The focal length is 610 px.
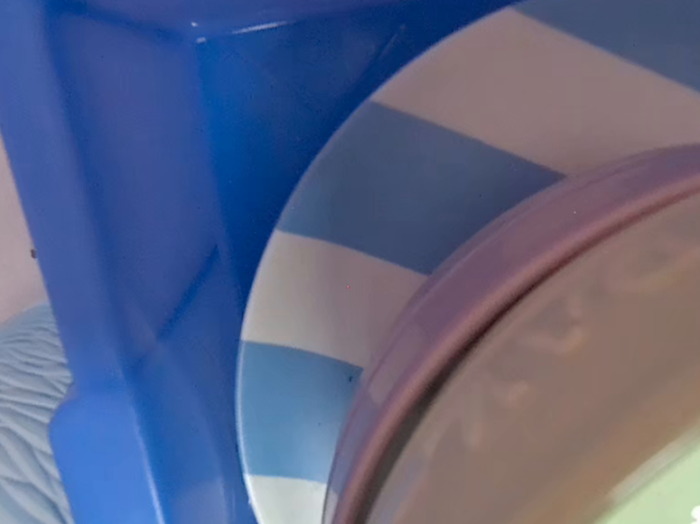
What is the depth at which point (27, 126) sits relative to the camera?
0.10 m

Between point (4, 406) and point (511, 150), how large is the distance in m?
0.13

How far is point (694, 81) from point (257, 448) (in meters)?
0.14

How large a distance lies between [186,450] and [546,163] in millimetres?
110

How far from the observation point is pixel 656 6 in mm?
146

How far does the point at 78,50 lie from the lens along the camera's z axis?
0.10 m

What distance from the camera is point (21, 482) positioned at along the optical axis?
119 mm

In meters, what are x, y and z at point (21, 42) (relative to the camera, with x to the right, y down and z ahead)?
(-0.053, -0.033, 0.096)

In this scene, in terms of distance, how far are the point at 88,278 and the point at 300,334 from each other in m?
0.06

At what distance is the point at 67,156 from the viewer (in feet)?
0.33

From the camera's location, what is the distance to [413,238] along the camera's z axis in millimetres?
157

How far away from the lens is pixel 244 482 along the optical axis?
0.17 meters

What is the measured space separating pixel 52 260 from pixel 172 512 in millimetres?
55

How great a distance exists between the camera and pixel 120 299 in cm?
11.1

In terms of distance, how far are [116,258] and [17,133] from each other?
1.02 inches

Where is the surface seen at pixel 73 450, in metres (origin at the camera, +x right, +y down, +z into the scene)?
(-0.054, 0.034, 0.116)

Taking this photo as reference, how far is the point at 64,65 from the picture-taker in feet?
0.33

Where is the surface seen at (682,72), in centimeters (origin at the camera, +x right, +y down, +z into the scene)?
(8.1, -4.4, 15.3)
